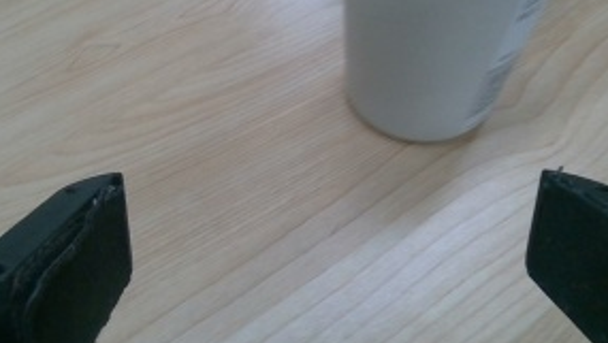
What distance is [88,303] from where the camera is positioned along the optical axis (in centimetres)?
7.7

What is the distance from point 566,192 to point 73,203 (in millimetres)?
87

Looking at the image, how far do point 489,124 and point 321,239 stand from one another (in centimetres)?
9.6

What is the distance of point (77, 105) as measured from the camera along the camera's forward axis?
0.775ft

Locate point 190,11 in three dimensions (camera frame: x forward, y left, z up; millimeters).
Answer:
(269, 67, 94)

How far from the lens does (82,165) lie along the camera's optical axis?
21.7cm

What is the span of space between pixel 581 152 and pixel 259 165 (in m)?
0.141

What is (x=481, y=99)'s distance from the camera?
0.620 feet

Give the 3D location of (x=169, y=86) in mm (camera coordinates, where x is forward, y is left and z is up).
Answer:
(240, 71, 45)

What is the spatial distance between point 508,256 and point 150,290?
143mm

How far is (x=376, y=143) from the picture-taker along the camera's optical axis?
0.706 feet

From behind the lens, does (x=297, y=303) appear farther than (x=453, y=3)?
Yes

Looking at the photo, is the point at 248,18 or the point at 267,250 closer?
the point at 267,250

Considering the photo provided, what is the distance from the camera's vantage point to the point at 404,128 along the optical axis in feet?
0.667

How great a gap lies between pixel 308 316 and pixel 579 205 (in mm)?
115

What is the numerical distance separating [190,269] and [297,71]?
0.376ft

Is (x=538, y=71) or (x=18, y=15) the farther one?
(x=18, y=15)

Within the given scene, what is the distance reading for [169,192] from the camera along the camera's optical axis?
0.679 ft

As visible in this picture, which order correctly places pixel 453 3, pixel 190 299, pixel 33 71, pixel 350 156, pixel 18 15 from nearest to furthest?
pixel 453 3
pixel 190 299
pixel 350 156
pixel 33 71
pixel 18 15

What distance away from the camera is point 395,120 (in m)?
0.200

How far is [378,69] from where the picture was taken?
0.182m

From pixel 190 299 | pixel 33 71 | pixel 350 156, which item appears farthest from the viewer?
pixel 33 71

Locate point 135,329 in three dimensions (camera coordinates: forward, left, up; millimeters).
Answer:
(176, 65, -61)
